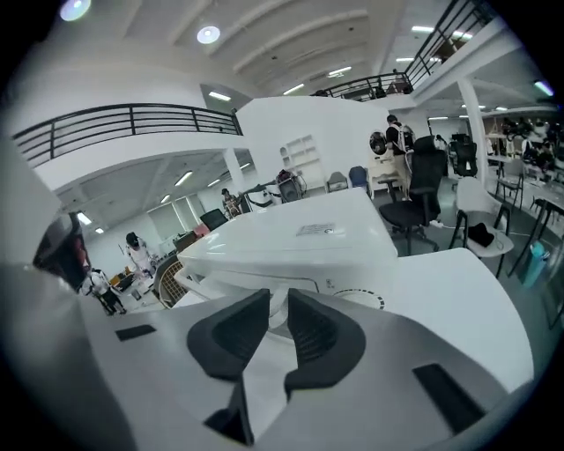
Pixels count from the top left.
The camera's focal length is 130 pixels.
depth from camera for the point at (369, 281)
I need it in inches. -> About 3.6 in.
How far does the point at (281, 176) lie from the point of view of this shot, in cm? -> About 253.1 cm.
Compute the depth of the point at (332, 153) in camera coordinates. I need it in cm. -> About 303.1 cm.
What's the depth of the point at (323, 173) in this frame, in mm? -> About 3315 mm.
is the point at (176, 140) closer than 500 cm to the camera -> Yes.
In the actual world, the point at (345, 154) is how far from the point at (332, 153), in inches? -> About 12.3 in.
